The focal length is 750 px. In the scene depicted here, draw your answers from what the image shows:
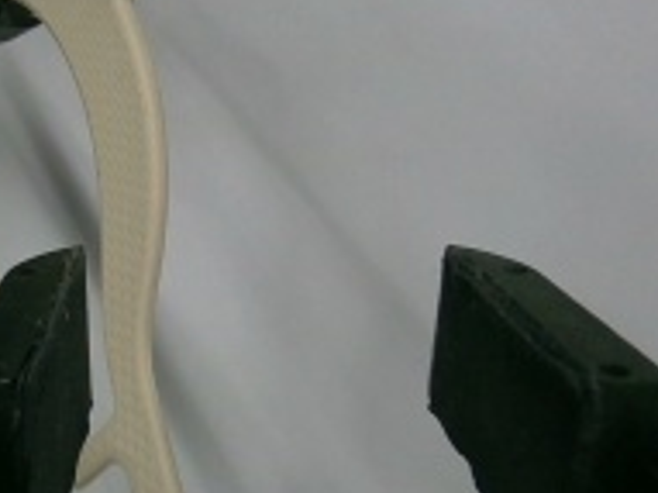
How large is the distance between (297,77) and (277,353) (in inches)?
3.80

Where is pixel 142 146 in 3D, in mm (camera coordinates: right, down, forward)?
(-36, -19, 140)

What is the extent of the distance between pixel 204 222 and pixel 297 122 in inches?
1.80

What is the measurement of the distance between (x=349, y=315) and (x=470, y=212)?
48mm

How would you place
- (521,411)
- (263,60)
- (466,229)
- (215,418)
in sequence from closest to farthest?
(521,411)
(215,418)
(466,229)
(263,60)

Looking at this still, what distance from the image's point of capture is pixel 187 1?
0.264m

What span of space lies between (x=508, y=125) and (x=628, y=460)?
6.94 inches

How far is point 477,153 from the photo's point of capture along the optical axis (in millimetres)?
236

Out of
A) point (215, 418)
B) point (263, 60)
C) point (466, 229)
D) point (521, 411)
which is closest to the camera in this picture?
point (521, 411)

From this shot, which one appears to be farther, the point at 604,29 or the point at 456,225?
the point at 604,29

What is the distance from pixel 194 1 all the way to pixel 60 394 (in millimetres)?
211

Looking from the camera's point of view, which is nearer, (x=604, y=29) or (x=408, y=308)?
(x=408, y=308)

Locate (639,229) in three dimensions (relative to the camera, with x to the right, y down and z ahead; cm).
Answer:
(8.4, -0.5, 22.5)

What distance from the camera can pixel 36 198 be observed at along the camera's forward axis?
0.723ft

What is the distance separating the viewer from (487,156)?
0.235 metres

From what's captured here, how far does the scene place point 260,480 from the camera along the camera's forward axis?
183 mm

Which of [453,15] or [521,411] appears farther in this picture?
[453,15]

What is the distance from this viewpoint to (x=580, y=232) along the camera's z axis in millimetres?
224

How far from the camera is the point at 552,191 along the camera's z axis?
23.0cm

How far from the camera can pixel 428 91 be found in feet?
0.810

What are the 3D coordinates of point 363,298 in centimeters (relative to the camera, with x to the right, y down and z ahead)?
(0.9, 1.4, 21.0)

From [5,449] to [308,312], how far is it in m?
0.143

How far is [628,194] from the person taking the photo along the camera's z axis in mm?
231
